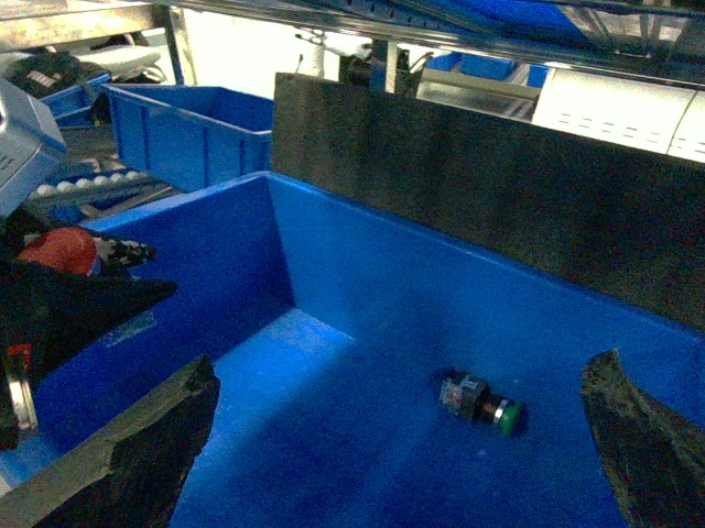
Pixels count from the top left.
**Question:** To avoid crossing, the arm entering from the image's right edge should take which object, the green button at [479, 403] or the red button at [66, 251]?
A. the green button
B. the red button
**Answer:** A

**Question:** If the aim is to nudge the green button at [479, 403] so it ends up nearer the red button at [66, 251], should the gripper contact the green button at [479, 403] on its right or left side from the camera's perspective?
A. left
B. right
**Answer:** B

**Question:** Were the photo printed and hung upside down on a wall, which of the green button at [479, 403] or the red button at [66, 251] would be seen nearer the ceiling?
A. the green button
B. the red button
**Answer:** A

